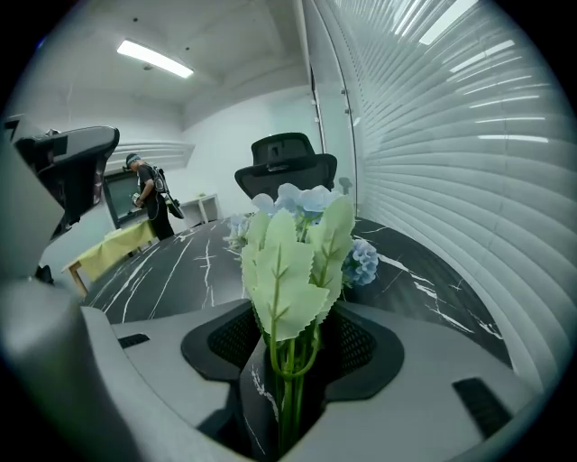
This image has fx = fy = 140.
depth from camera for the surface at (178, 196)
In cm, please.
262.9 centimeters
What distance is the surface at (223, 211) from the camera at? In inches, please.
120.8 inches
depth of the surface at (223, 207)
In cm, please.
302.5 centimeters
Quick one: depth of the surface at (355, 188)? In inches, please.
22.0 inches
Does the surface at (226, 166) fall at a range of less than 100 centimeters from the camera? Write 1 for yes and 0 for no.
0
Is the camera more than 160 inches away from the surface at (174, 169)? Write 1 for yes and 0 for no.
0
